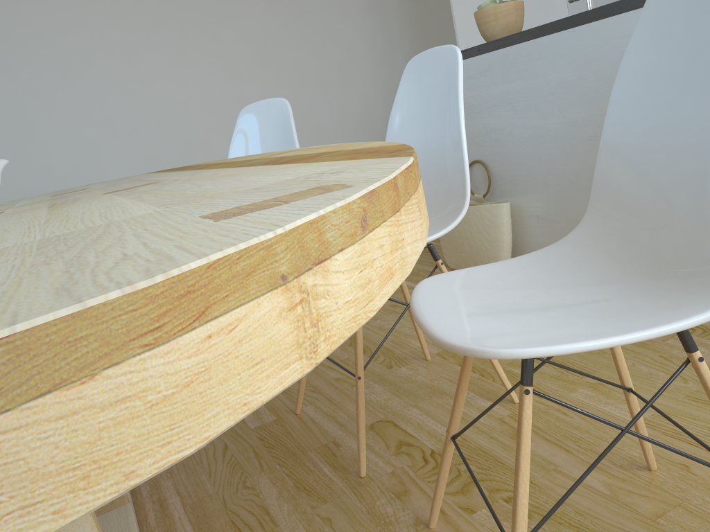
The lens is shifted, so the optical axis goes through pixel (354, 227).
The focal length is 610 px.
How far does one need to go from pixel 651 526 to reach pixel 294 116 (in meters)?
4.20

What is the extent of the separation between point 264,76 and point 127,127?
1098 mm

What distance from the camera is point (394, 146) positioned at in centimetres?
70

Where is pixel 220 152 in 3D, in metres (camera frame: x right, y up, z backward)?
(-1.02, 0.57, -4.64)

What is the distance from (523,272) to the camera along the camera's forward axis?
3.37ft

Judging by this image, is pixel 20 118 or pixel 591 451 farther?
pixel 20 118

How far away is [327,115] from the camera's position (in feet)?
16.4

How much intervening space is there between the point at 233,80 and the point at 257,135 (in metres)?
2.48

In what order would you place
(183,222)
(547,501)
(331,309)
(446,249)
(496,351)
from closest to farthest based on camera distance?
(331,309) → (183,222) → (496,351) → (547,501) → (446,249)

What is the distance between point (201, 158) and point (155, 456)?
453 centimetres

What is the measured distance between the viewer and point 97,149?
4.26 metres

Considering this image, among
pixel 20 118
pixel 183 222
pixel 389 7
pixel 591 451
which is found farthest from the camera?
pixel 389 7

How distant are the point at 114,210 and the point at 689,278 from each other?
717 mm

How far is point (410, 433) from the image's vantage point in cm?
149

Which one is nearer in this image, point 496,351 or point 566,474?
point 496,351

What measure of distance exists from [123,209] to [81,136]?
4.04 meters

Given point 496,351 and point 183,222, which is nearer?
point 183,222

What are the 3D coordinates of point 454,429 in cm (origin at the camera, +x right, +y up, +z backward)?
(17, -35, -106)

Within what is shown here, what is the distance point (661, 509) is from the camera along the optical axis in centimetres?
107

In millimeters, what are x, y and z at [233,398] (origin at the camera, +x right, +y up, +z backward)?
(-48, -67, -241)

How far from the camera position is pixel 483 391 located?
1626 mm

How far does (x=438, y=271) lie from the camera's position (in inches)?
112

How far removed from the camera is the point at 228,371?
24 centimetres
